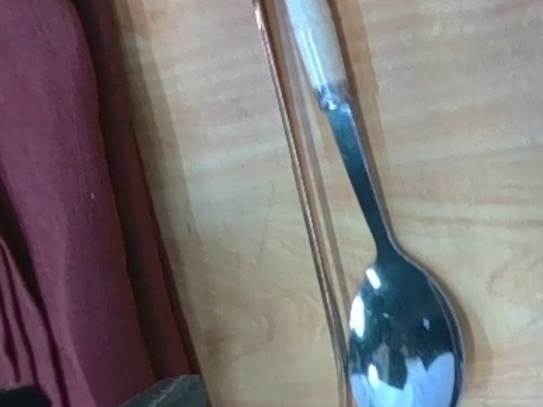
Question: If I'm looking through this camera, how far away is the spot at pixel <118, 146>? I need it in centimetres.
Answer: 28.8 cm

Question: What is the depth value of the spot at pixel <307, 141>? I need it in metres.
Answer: 0.245 m

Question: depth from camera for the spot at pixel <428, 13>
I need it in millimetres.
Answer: 212 mm

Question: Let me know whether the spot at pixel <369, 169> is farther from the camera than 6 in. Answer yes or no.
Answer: Yes

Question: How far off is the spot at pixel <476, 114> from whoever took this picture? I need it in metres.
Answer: 0.211 m

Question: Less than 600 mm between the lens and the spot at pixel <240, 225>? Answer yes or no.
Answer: Yes

